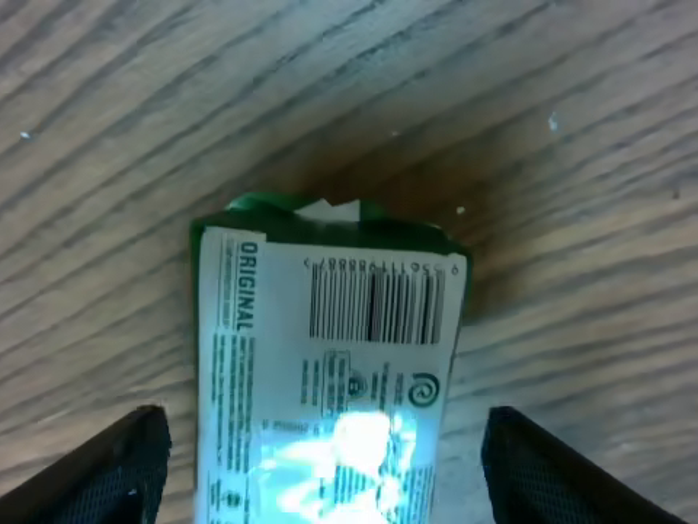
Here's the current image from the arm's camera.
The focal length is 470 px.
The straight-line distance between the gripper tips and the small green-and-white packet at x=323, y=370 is 1.6cm.
